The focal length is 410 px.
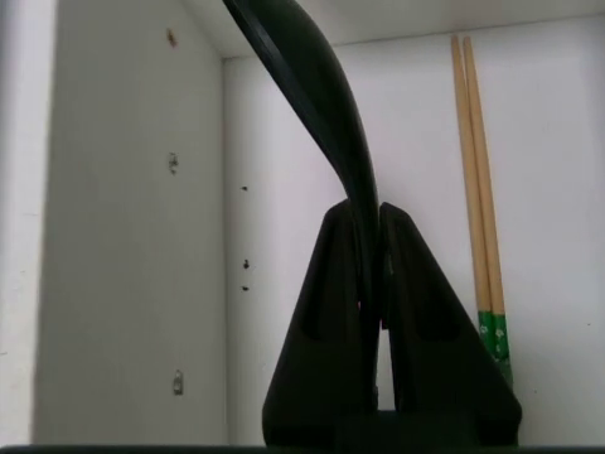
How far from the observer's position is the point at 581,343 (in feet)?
0.683

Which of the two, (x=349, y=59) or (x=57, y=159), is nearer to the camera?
(x=57, y=159)

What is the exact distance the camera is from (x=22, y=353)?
11.8cm

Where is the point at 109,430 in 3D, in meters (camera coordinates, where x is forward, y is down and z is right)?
(0.143, 0.068, -0.065)

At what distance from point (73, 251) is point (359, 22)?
0.659ft

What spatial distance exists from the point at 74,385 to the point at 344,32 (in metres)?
0.228

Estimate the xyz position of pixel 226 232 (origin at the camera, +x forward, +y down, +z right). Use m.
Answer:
(0.255, 0.004, -0.046)

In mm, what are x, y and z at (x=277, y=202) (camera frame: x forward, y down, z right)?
(253, -15, -15)

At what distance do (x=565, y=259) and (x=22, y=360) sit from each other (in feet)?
0.798

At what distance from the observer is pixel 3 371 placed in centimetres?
11.6

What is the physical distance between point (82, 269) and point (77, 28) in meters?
0.081

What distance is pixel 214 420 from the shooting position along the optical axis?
22.1 centimetres

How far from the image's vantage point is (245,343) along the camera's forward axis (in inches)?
9.54

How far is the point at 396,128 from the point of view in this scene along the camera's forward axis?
0.248 metres

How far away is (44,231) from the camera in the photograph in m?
0.125

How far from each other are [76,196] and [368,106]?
174 mm

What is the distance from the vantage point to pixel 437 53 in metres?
0.249

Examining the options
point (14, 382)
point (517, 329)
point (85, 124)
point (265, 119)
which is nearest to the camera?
point (14, 382)

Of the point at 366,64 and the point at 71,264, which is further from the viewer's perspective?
the point at 366,64

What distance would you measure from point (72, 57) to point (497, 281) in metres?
0.217

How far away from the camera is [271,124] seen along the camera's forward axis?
0.262 metres

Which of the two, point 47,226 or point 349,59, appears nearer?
point 47,226

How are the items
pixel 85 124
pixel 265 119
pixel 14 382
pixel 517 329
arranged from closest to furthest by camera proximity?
pixel 14 382 < pixel 85 124 < pixel 517 329 < pixel 265 119
